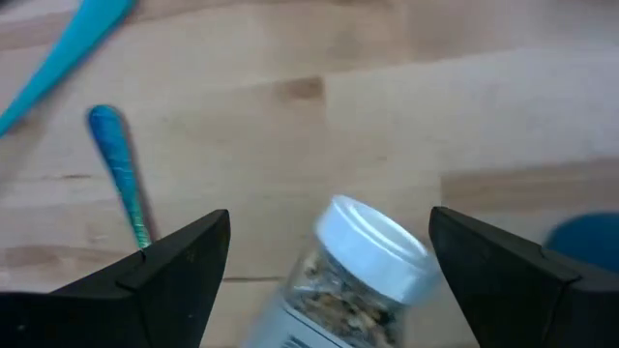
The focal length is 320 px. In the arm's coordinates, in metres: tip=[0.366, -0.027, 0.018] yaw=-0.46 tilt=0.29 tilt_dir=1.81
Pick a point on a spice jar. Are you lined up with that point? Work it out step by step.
Spice jar: at (364, 274)
Going straight down, the gripper lands at: (344, 208)
Gap right in the picture ≈ 0.009 m
Gap up in the picture ≈ -0.012 m
Picture right, in the arm's axes = (cos(yaw), sin(yaw)) = (cos(-0.46), sin(-0.46)) = (0.896, -0.444)
Picture up, in the arm's axes = (-sin(yaw), cos(yaw)) = (0.444, 0.896)
Move = gap right · picture right + gap up · picture up = 0.009 · (0.896, -0.444) + (-0.012) · (0.444, 0.896) = (0.003, -0.015) m
New position = tip + move = (0.366, -0.027) + (0.003, -0.015) = (0.369, -0.042) m
Distance to move = √(0.003² + (-0.015)²) = 0.015 m
Lined up (within 0.02 m)? 0.015 < 0.02, so yes
